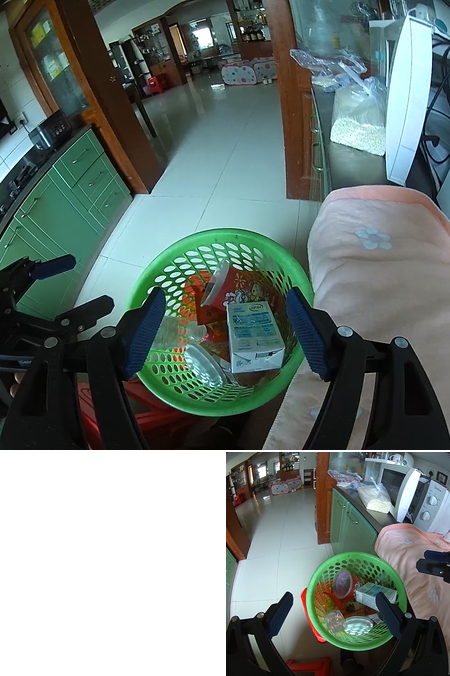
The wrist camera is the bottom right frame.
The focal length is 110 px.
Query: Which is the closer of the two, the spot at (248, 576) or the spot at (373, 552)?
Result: The spot at (373, 552).
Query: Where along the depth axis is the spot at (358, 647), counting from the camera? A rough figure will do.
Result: Roughly 0.15 metres.
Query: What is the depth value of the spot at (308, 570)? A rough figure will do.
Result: Roughly 0.97 metres.
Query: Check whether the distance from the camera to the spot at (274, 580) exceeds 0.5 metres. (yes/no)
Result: Yes.
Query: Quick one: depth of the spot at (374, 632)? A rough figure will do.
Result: Roughly 0.23 metres.
